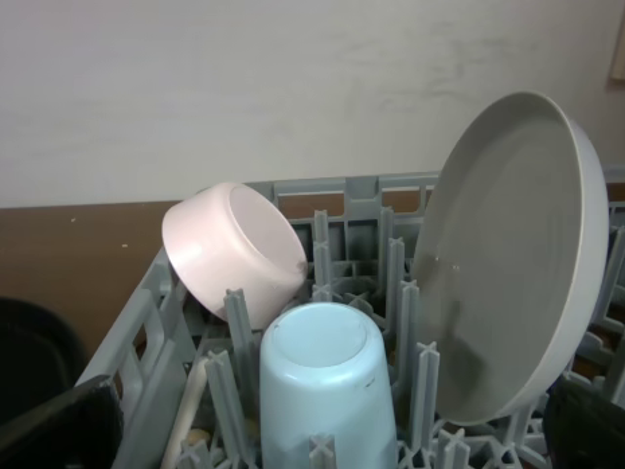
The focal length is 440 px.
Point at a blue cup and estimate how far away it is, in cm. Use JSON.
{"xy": [324, 383], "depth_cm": 18.6}
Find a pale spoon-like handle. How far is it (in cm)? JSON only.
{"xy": [187, 411], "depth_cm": 28.7}
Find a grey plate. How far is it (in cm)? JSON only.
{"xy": [512, 256], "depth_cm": 24.7}
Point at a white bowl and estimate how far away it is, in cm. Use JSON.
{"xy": [234, 251], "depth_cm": 29.5}
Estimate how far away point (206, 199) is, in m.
0.316
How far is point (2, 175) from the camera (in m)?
0.633
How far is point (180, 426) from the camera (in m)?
0.277
